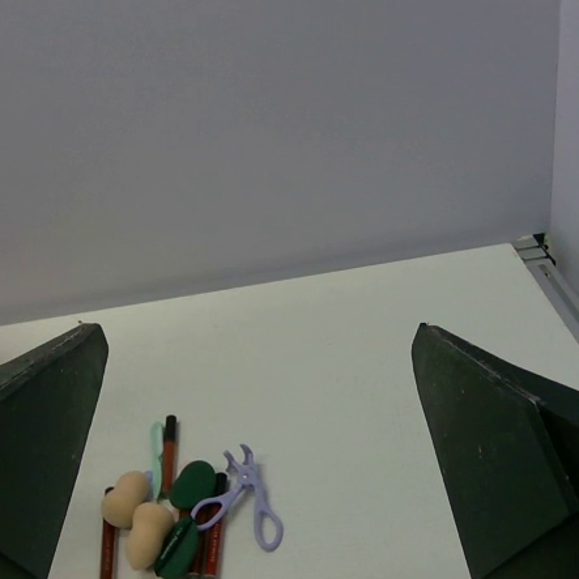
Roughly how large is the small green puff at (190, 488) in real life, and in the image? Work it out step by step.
Actual size ≈ 5.0 cm
Opposite edges: (174, 506), (212, 467)
Size in pixels = √((212 − 174)² + (506 − 467)²) = 54 px
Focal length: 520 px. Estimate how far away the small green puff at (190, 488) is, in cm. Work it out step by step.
Distance = focal length × actual size ÷ size in pixels = 520 × 5.0 ÷ 54 = 48.1 cm
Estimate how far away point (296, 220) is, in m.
0.78
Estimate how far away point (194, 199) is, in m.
0.77
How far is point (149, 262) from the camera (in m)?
0.84
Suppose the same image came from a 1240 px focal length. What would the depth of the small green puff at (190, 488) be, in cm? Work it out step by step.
Distance = focal length × actual size ÷ size in pixels = 1240 × 5.0 ÷ 54 = 114.8 cm
